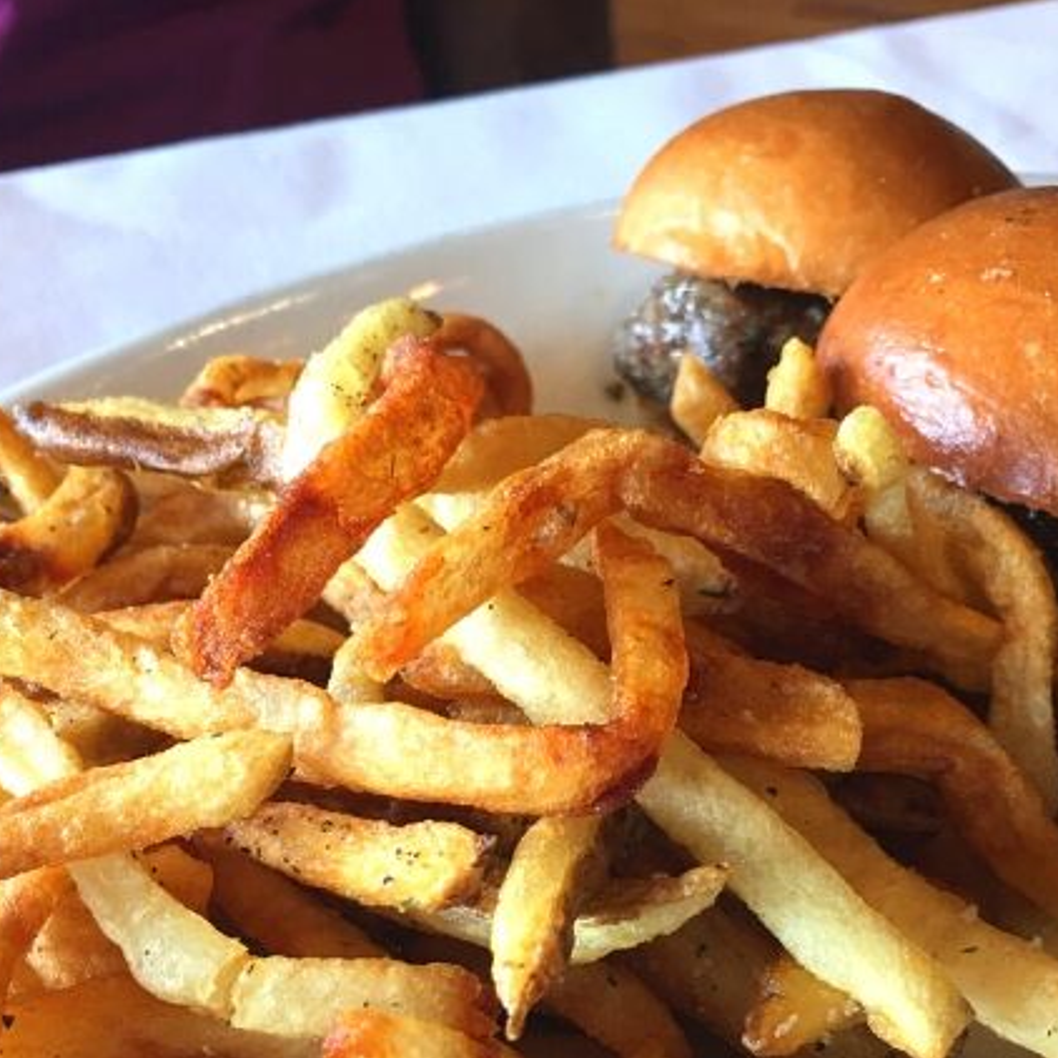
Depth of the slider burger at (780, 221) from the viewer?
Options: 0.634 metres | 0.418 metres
0.418 metres
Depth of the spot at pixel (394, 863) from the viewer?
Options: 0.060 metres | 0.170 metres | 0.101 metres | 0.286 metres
0.286 metres
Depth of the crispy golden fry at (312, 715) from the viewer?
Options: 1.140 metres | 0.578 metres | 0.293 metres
0.293 metres
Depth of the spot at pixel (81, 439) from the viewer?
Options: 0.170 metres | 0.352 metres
0.352 metres
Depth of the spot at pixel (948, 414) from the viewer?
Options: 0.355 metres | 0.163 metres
0.355 metres
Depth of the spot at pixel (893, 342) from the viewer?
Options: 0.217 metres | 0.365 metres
0.365 metres
